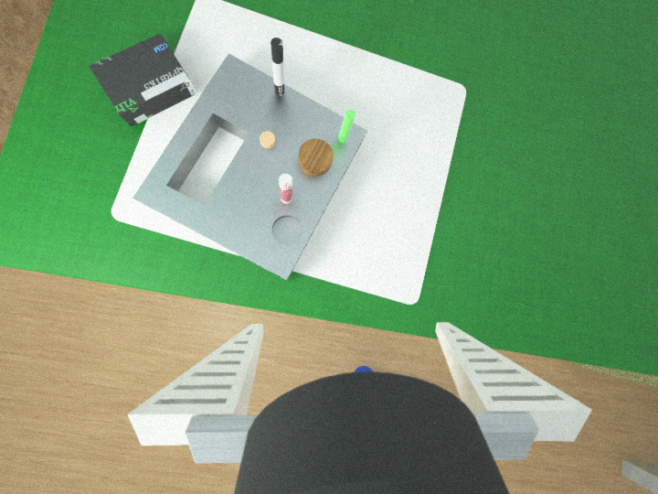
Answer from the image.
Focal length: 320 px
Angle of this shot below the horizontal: 80°
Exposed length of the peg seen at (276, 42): 7.0 cm
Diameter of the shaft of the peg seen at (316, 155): 3.6 cm
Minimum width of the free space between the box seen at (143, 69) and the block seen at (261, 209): 2.0 cm
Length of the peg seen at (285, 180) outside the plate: 5.6 cm
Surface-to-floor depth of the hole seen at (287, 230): 1.0 cm
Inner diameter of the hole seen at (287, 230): 3.2 cm
